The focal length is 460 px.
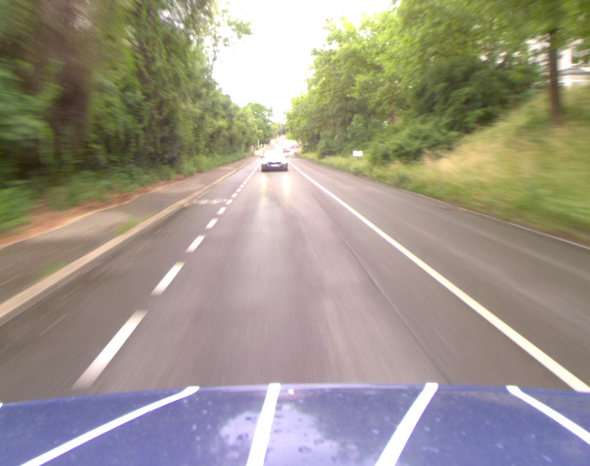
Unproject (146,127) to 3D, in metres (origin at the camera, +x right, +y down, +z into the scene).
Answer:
(-5.29, -3.72, 15.83)

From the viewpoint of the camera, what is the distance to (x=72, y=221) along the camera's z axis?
967cm

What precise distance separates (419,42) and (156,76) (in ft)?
43.3

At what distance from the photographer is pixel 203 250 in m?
7.89

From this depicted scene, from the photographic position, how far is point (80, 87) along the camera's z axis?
889 centimetres

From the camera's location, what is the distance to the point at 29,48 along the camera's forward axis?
7834mm

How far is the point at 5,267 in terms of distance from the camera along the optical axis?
6.26 m

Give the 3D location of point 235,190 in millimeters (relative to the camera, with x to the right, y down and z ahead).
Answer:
(-2381, -1701, 18118)

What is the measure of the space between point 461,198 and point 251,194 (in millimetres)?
6984

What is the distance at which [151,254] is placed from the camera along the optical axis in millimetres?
7646

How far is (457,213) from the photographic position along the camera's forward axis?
12.9 metres

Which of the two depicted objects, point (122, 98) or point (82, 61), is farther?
point (122, 98)

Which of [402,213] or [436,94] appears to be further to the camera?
[436,94]

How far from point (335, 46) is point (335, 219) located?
123 ft

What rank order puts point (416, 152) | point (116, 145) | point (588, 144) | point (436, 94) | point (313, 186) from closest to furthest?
1. point (588, 144)
2. point (116, 145)
3. point (313, 186)
4. point (416, 152)
5. point (436, 94)

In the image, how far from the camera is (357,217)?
11139 millimetres

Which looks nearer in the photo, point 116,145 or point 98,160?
point 98,160

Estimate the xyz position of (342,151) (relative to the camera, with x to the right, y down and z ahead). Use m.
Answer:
(4.64, -8.24, 45.99)

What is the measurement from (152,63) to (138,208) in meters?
6.48

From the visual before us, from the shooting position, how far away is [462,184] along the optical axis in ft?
45.8

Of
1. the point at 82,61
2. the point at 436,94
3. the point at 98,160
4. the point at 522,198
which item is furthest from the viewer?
the point at 436,94

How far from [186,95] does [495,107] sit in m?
14.3

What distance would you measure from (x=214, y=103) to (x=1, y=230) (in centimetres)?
2135
